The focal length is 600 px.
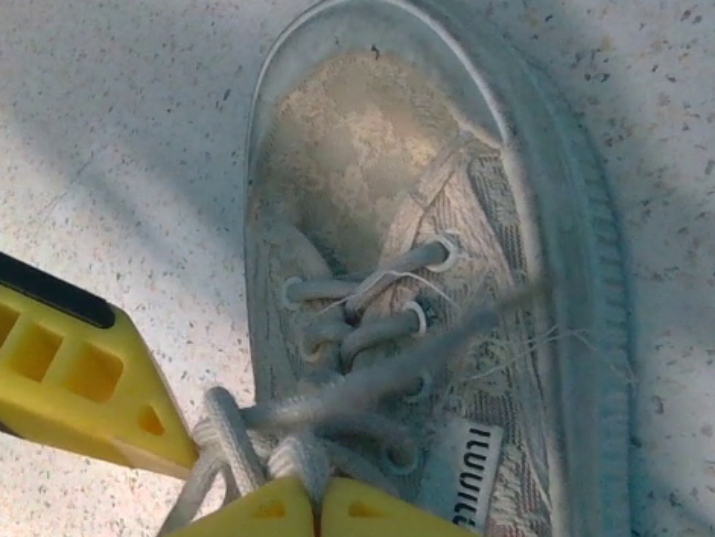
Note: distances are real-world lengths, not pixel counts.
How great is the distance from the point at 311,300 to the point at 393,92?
57mm

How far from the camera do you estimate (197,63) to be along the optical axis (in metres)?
0.281

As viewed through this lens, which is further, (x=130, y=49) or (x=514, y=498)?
(x=130, y=49)

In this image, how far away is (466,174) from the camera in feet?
0.465

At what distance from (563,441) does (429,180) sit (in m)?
0.065

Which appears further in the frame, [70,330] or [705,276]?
[705,276]

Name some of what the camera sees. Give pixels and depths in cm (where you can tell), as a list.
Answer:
- small printed tag (473, 464): 12.4 cm
- desk (127, 72): 31.7 cm
- sneaker (385, 148): 15.8 cm
- laces (355, 338)

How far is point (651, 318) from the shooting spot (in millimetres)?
155

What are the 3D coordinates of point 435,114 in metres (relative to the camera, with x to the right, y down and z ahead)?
(0.019, -0.037, 0.147)

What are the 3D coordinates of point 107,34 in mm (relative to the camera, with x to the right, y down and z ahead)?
(-144, -135, 336)

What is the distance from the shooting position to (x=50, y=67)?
1.219 feet

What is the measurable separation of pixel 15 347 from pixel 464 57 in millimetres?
118

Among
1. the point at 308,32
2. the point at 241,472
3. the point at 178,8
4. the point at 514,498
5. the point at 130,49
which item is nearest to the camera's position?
the point at 241,472

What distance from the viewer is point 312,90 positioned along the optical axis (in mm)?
168

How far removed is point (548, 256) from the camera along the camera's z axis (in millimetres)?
132

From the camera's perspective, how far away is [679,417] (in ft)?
0.485

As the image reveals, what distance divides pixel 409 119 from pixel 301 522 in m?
0.107

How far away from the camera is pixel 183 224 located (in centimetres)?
26.8
